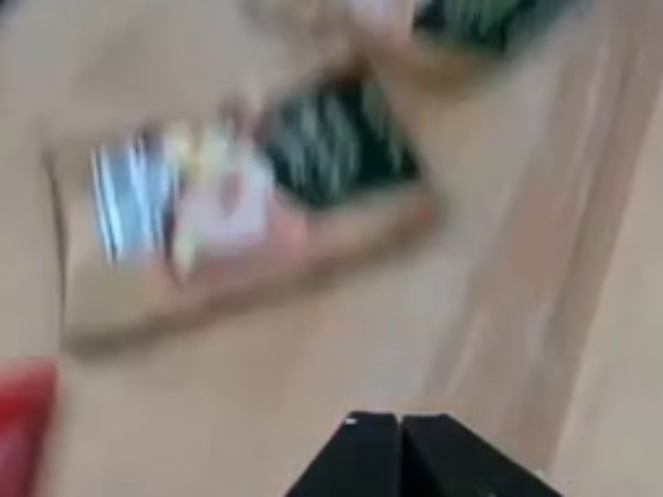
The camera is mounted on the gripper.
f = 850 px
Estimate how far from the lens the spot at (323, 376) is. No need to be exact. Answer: 6 inches.
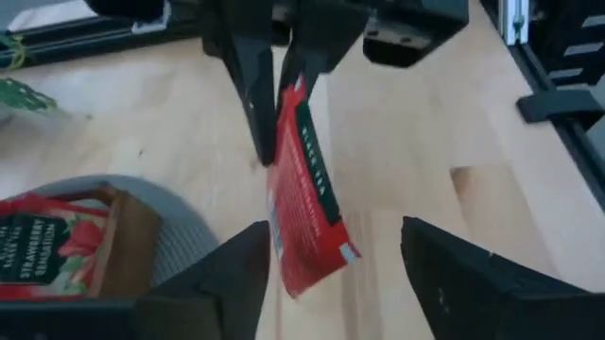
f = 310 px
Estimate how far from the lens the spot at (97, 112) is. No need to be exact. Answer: 15 inches.
